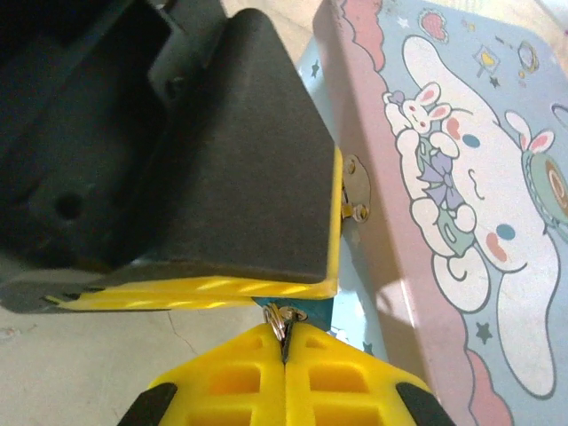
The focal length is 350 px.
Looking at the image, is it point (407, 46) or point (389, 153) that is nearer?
point (389, 153)

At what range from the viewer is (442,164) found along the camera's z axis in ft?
0.367

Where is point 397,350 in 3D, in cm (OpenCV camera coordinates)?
(3.2, 3.7, 9.4)

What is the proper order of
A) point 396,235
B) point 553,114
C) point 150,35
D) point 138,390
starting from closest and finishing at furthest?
point 150,35 → point 396,235 → point 138,390 → point 553,114

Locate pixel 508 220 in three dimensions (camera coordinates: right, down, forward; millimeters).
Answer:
(75, 2, 113)

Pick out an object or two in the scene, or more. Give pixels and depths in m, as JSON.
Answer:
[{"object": "key", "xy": [284, 344], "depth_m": 0.079}]

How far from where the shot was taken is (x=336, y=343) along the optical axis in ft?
0.260

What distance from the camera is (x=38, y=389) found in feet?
0.375

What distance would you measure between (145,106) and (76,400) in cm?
11.3

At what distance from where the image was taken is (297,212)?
2.43 inches

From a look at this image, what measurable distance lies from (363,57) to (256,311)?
0.107m

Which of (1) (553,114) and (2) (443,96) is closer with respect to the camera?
(2) (443,96)

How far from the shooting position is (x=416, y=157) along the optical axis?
109mm

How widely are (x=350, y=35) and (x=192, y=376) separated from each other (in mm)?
115

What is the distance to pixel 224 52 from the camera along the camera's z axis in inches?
2.39

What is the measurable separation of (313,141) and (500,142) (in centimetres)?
9.2

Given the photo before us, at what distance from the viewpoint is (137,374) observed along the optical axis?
0.412ft

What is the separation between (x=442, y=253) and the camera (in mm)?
99
